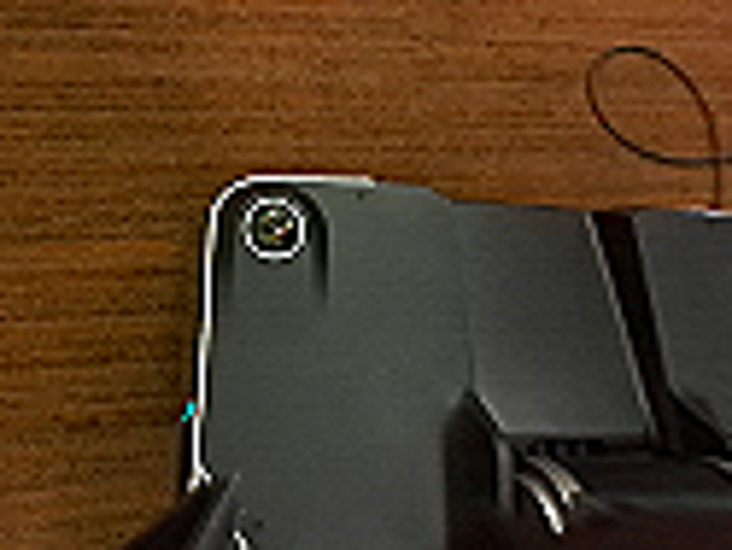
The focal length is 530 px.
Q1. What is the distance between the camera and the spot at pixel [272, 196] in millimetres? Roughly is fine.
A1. 466

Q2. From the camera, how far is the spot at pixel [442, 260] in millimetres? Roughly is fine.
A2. 490

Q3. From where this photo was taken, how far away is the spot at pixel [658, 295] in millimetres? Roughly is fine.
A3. 549

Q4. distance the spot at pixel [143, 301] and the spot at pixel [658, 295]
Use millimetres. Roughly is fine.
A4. 595

